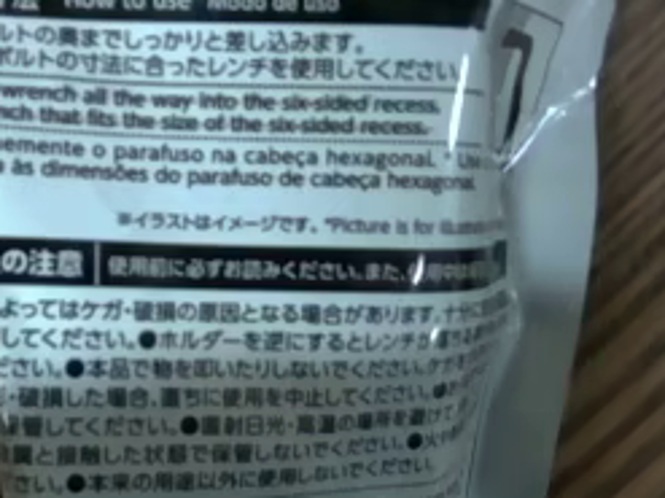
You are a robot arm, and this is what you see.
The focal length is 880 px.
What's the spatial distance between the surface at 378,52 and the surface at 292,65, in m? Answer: About 0.007 m, straight-line.
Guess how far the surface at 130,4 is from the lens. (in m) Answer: I'd say 0.069 m.
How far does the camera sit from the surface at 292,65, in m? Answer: Looks like 0.073 m.
